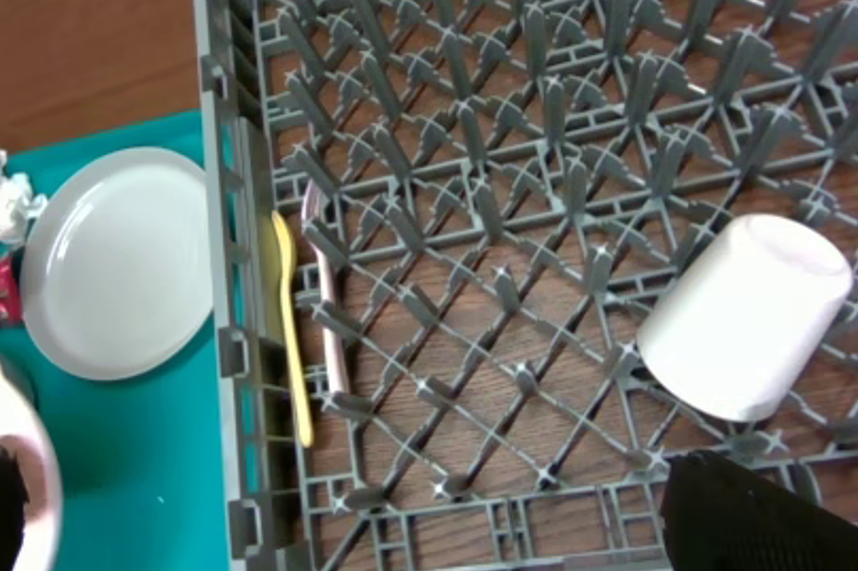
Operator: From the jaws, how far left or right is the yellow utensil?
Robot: left 46 millimeters
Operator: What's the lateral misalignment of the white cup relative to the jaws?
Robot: right 186 millimeters
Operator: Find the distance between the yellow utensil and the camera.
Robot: 478 millimeters
